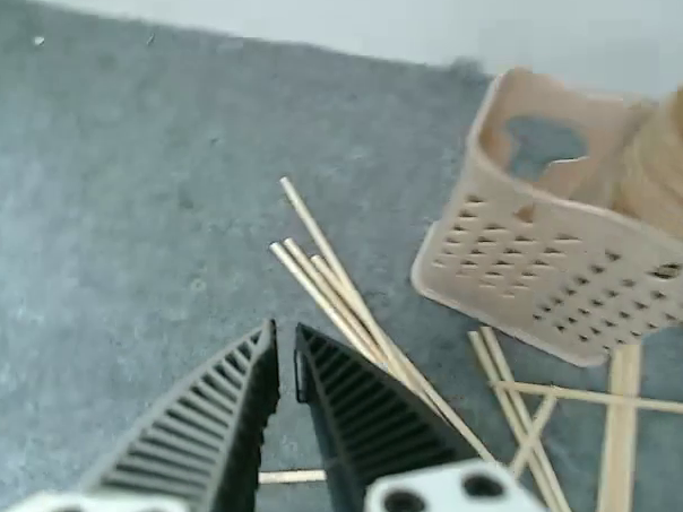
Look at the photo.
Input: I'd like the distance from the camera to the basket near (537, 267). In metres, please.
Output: 0.298 m
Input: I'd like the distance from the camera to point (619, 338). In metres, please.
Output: 0.320 m
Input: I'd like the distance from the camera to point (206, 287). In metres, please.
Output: 0.370 m
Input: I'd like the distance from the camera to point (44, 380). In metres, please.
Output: 0.336 m
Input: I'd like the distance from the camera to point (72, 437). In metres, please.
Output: 0.321 m
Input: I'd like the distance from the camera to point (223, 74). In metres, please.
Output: 0.471 m
